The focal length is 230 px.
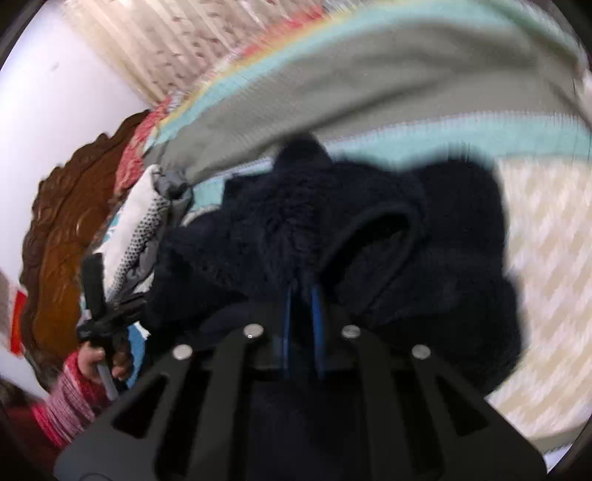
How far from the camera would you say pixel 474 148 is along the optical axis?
0.704ft

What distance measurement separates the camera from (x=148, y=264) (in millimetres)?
464

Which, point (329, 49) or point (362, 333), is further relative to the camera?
point (329, 49)

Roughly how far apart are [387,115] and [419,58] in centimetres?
12.0

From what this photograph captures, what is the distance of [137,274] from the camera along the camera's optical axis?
18.49 inches

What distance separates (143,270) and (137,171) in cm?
48.5

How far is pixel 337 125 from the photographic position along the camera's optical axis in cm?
35.8

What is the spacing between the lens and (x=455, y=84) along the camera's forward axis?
228mm

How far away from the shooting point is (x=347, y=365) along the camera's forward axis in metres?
0.071

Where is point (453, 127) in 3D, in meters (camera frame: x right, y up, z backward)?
(0.221, 0.156, -0.243)

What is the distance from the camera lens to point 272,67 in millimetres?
368

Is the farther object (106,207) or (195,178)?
(106,207)

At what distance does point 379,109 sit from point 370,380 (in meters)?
0.372

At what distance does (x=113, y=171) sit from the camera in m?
0.949

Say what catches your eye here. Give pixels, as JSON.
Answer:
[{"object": "wooden headboard", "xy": [63, 229]}, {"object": "pink sleeve", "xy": [73, 397]}]

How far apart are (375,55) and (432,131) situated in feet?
0.502

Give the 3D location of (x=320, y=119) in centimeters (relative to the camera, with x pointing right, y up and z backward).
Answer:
(3.8, 20.6, -36.2)

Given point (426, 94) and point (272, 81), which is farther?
point (272, 81)
